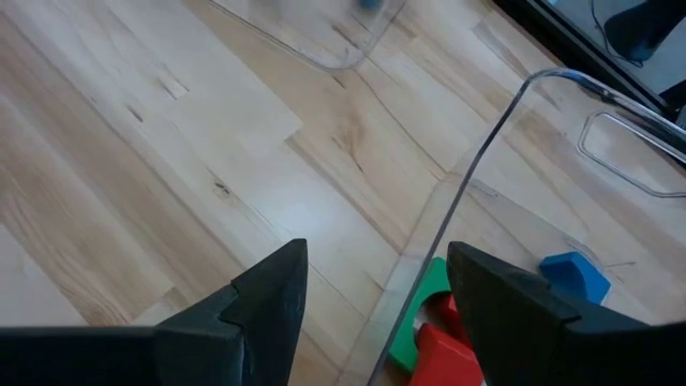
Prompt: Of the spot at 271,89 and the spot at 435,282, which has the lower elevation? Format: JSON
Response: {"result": "spot at 271,89"}

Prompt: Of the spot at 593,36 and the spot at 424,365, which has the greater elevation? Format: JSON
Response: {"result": "spot at 424,365"}

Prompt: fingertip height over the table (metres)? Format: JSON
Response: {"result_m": 0.117}

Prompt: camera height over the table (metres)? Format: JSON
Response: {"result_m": 0.223}

